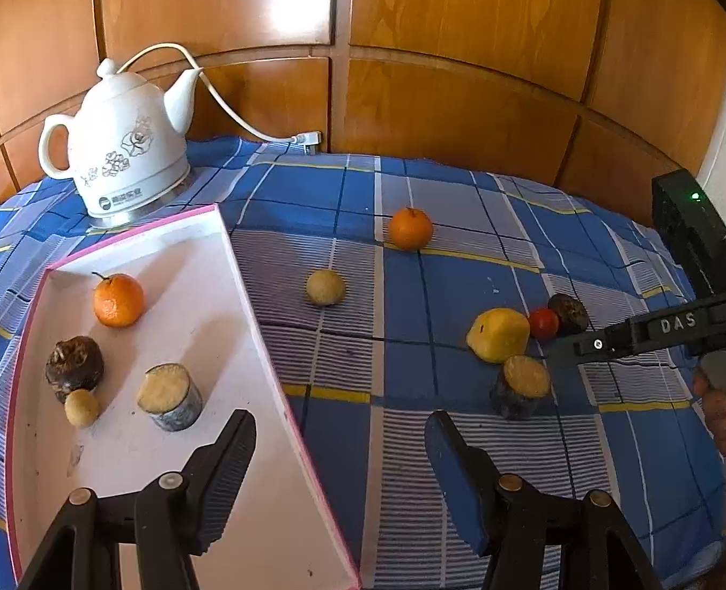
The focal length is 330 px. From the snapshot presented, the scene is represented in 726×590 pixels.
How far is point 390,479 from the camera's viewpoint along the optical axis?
0.154 m

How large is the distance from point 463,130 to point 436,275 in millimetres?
302

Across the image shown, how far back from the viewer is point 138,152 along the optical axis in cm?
26.6

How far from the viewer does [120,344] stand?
0.189 meters

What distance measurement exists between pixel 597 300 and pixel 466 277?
0.163m

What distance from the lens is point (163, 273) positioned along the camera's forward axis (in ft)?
0.794

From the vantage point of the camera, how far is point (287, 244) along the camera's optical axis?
0.284m

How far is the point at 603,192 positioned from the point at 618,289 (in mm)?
295

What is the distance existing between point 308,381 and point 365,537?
3.83 inches

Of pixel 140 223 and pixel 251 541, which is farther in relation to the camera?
pixel 140 223

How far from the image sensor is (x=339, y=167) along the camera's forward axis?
41.0cm

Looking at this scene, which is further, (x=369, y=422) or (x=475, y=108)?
(x=475, y=108)

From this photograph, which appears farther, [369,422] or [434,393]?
[434,393]

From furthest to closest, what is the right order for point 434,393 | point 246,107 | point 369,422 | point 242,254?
point 246,107
point 242,254
point 434,393
point 369,422

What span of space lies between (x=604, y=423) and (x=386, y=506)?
181 mm

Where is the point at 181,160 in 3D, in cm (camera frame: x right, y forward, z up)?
(-21.6, 33.5, 17.1)

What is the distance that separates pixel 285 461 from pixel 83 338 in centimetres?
16.3

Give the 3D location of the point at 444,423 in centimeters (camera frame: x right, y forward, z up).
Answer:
(2.7, 10.0, -4.2)

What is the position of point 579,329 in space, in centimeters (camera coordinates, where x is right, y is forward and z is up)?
(18.3, 23.4, -2.4)

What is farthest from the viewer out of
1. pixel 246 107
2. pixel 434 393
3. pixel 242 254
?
pixel 246 107

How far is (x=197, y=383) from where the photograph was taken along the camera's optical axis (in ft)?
0.580

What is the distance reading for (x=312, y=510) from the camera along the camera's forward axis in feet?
0.445

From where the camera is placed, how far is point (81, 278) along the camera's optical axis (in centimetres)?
22.7
